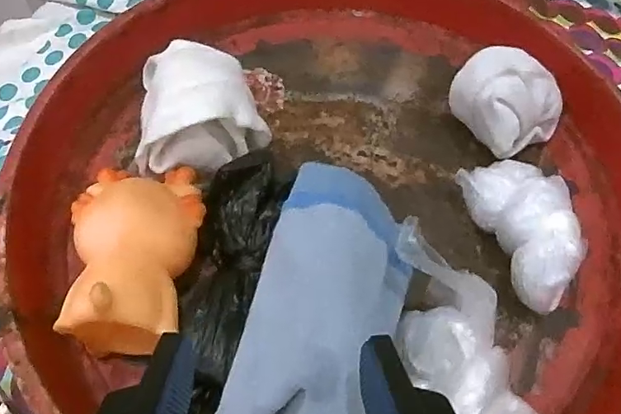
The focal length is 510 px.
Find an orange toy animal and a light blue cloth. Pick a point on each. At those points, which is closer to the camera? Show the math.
Orange toy animal: at (134, 227), depth ≈ 18.9 cm
Light blue cloth: at (335, 279), depth ≈ 15.9 cm
Compare the depths: 15.9 < 18.9
Closer: light blue cloth
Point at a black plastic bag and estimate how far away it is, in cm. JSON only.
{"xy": [243, 197], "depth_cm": 20.7}
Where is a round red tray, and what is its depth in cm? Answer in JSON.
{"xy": [363, 44], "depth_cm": 29.7}
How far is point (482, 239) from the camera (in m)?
0.23
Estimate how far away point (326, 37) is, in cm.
30.2
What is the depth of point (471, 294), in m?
0.17
